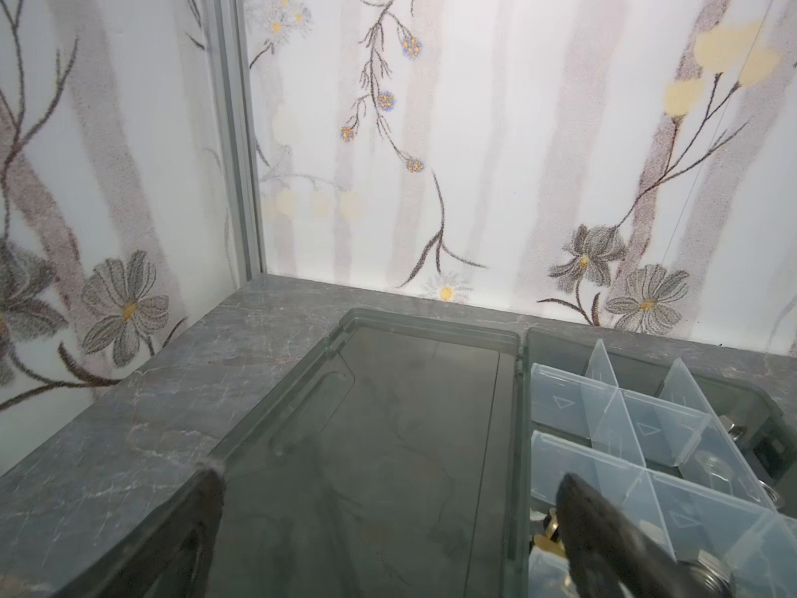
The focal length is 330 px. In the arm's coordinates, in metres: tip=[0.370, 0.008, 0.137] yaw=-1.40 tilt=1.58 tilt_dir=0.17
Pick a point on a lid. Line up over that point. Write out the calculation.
Lid: pixel (390, 413)
Going straight down, the gripper lands: below the picture
Error right in the picture ≈ 0.014 m
Error up in the picture ≈ 0.151 m
Picture right, in the arm's axes = (cos(yaw), sin(yaw)) = (cos(-1.40), sin(-1.40)) = (0.170, -0.985)
Picture up, in the arm's axes = (-sin(yaw), cos(yaw)) = (0.985, 0.170)
Move = error right × picture right + error up × picture up = 0.014 × (0.170, -0.985) + 0.151 × (0.985, 0.170) = (0.151, 0.012) m
Goal = tip + move = (0.370, 0.008) + (0.151, 0.012) = (0.521, 0.020) m
Length of the move = √(0.151² + 0.012²) = 0.151 m
Already lined up (within 0.02 m)? 0.151 ≥ 0.02, so no
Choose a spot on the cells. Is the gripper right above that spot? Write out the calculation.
Cells: pixel (625, 423)
Going straight down, the gripper lands: below the picture
Error right in the picture ≈ 0.175 m
Error up in the picture ≈ 0.109 m
Picture right, in the arm's axes = (cos(yaw), sin(yaw)) = (cos(-1.40), sin(-1.40)) = (0.170, -0.985)
Picture up, in the arm's axes = (-sin(yaw), cos(yaw)) = (0.985, 0.170)
Move = error right × picture right + error up × picture up = 0.175 × (0.170, -0.985) + 0.109 × (0.985, 0.170) = (0.137, -0.154) m
Goal = tip + move = (0.370, 0.008) + (0.137, -0.154) = (0.507, -0.146) m
Length of the move = √(0.137² + (-0.154)²) = 0.206 m
Lined up (within 0.02 m)? 0.206 ≥ 0.02, so no
